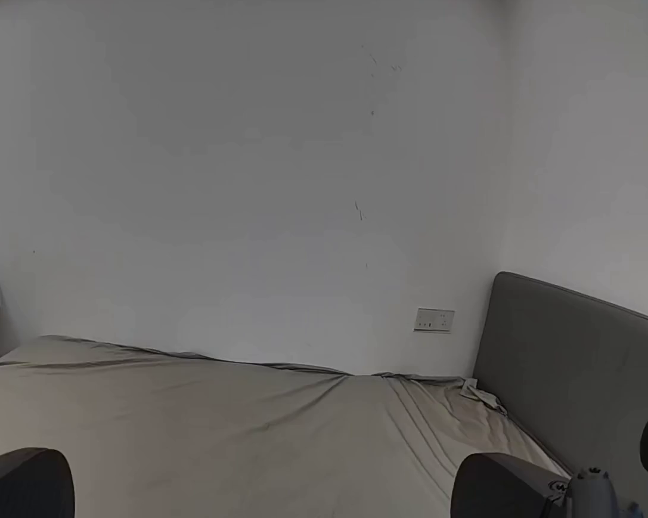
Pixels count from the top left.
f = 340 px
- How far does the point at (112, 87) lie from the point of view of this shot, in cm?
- 107.9 centimetres.
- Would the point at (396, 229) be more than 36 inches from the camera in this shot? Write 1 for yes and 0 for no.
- 1
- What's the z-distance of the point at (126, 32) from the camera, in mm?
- 1054 millimetres.
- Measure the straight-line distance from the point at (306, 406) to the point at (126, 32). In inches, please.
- 64.4 inches.
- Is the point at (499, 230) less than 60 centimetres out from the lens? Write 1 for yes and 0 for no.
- 0
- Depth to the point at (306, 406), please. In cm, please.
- 104.7 centimetres.
